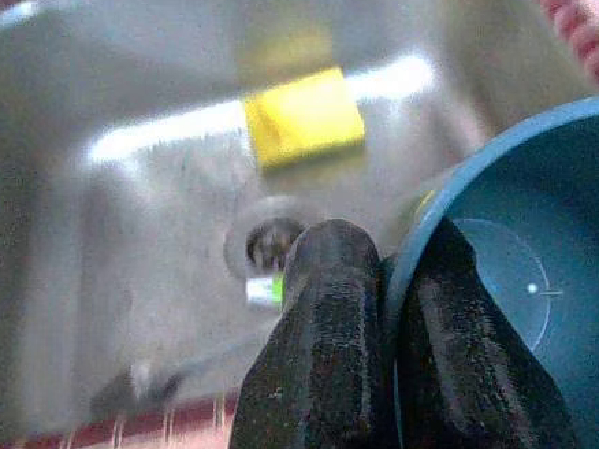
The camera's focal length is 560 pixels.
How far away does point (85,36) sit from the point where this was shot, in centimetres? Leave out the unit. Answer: 42.1
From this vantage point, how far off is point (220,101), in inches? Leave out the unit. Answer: 19.3
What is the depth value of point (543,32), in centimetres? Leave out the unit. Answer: 32.3
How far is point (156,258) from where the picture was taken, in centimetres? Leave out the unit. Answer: 44.7
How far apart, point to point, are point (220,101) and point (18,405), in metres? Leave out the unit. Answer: 0.281
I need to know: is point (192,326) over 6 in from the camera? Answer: yes
